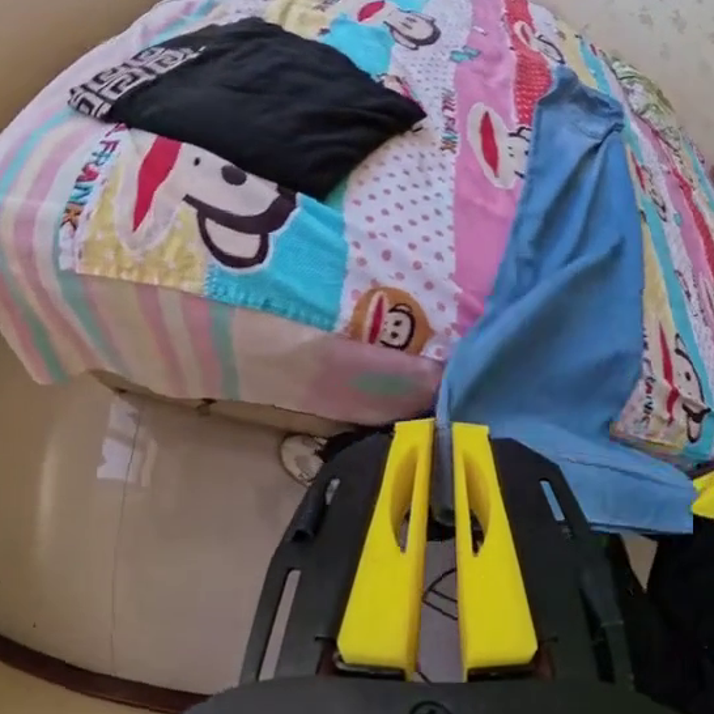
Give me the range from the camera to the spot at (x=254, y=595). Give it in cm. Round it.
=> 73 centimeters
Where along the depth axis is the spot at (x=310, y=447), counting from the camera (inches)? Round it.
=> 32 inches
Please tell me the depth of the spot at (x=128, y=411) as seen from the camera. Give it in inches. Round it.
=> 32 inches
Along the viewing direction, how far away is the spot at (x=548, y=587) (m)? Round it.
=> 0.06 meters
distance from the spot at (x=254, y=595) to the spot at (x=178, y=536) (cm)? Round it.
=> 22 centimeters
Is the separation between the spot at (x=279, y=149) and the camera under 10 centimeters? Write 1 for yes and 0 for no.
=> 0
